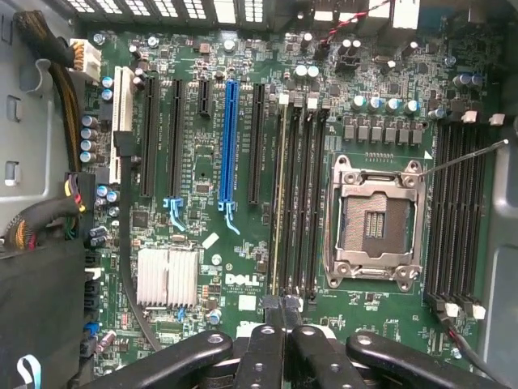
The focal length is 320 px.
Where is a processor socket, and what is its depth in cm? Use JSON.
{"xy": [375, 214], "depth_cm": 24.8}
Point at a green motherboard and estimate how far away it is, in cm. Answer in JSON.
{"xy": [320, 115], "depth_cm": 23.6}
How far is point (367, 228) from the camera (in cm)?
24.9
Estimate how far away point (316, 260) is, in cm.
25.0
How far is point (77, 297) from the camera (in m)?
0.221
